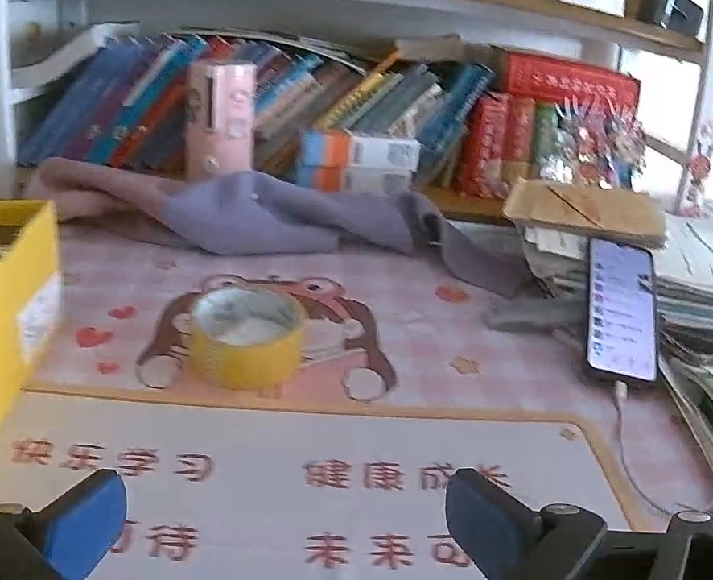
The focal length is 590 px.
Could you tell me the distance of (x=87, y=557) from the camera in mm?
95

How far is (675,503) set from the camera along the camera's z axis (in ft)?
1.220

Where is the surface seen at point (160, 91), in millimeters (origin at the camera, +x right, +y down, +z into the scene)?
(-254, -270, 744)

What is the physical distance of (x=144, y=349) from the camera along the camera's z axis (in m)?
0.472

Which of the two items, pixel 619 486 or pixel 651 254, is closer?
pixel 619 486

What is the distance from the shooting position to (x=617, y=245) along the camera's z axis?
57.6cm

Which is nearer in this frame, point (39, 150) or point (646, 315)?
point (646, 315)

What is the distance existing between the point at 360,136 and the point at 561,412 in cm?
42.3

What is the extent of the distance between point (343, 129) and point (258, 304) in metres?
0.373

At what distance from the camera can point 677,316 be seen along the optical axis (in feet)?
1.815

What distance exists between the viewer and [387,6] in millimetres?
857

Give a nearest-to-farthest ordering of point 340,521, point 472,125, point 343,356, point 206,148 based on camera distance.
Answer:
1. point 340,521
2. point 343,356
3. point 206,148
4. point 472,125

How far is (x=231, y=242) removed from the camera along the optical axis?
64.3cm

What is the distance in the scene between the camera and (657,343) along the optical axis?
1.665ft

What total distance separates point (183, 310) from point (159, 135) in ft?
1.121

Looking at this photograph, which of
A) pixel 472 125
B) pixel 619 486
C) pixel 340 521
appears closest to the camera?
pixel 340 521

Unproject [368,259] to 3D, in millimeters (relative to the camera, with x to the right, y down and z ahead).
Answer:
(13, -34, 688)

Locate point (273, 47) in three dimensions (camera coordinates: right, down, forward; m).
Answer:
(-0.101, -0.316, 0.732)

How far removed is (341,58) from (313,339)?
0.413m

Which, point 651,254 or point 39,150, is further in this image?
point 39,150

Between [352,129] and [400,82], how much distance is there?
9.0 cm

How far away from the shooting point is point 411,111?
0.777 metres
